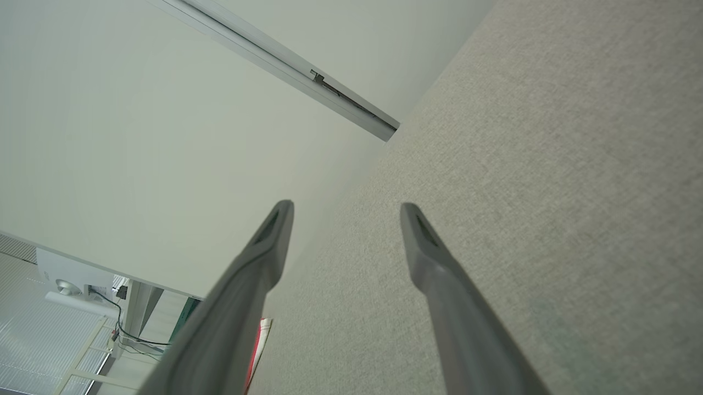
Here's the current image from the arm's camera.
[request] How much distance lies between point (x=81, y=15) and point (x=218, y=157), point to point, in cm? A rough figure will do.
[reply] approx. 41 centimetres
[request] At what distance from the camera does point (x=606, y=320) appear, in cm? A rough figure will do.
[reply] approx. 11 centimetres
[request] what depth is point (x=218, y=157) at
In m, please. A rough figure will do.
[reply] approx. 0.74 metres
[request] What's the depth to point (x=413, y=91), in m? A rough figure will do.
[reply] approx. 0.64 metres
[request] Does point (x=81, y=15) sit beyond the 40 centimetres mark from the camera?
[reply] yes
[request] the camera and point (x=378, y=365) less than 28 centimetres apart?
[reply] yes
